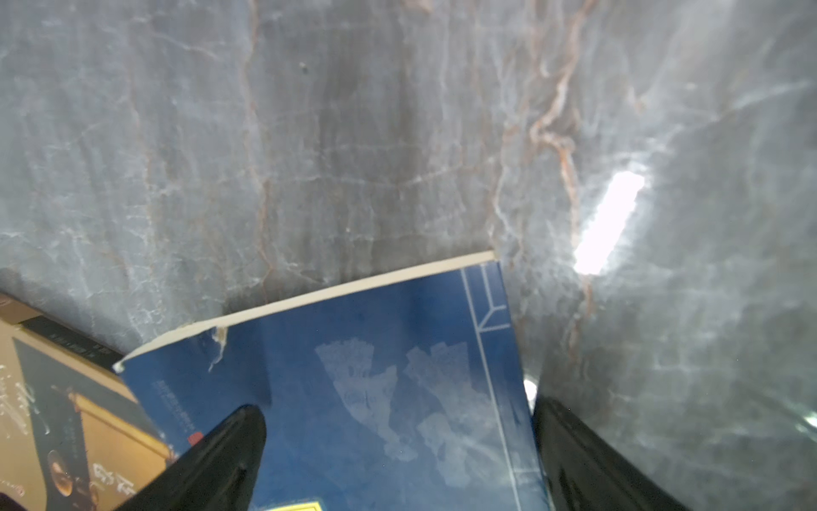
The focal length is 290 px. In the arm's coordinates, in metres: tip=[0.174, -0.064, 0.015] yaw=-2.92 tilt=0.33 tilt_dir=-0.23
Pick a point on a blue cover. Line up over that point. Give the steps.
Blue cover: at (381, 375)
Going straight down, the gripper lands at: (397, 411)
Gap right in the image ≈ -0.005 m
Gap up in the image ≈ 0.012 m
Image right, in the arm's axes = (cos(yaw), sin(yaw)) = (cos(-2.92), sin(-2.92)) = (-0.976, -0.220)
Image up, in the arm's axes = (-sin(yaw), cos(yaw)) = (0.220, -0.976)
Move = gap right * image right + gap up * image up = -0.005 * (-0.976, -0.220) + 0.012 * (0.220, -0.976) = (0.008, -0.011) m
New position = tip + move = (0.174, -0.064) + (0.008, -0.011) = (0.182, -0.075) m
Distance to move = sqrt(0.008^2 + (-0.011)^2) = 0.014 m
Lined up before moving (within 0.02 m)? 0.014 < 0.02, so yes
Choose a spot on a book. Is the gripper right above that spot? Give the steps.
Book: at (83, 453)
Going straight down, the gripper lands at: (397, 411)
Gap right in the image ≈ -0.190 m
Gap up in the image ≈ -0.078 m
Image right, in the arm's axes = (cos(yaw), sin(yaw)) = (cos(-2.92), sin(-2.92)) = (-0.976, -0.220)
Image up, in the arm's axes = (-sin(yaw), cos(yaw)) = (0.220, -0.976)
Move = gap right * image right + gap up * image up = -0.190 * (-0.976, -0.220) + (-0.078) * (0.220, -0.976) = (0.168, 0.118) m
New position = tip + move = (0.174, -0.064) + (0.168, 0.118) = (0.342, 0.054) m
Distance to move = sqrt(0.168^2 + 0.118^2) = 0.205 m
Lined up (within 0.02 m)? 0.205 >= 0.02, so no
